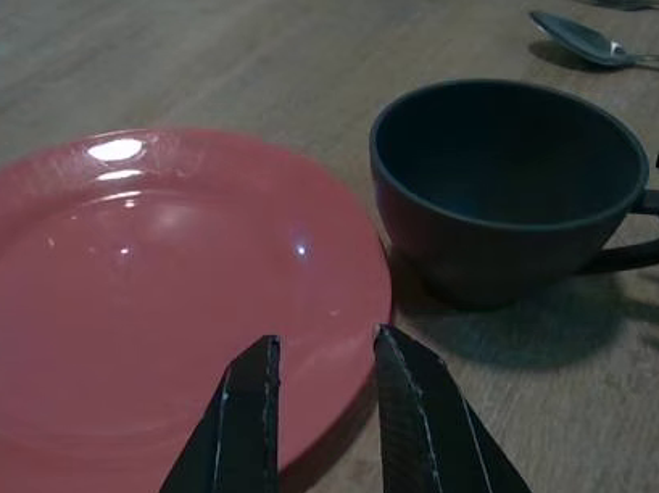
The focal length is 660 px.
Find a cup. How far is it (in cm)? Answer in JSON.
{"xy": [485, 202], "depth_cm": 29.7}
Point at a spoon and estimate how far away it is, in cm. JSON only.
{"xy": [582, 41], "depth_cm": 43.3}
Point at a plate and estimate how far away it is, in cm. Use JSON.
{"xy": [45, 335], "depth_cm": 26.2}
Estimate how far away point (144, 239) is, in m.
0.303
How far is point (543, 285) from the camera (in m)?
0.251
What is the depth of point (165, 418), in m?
0.231
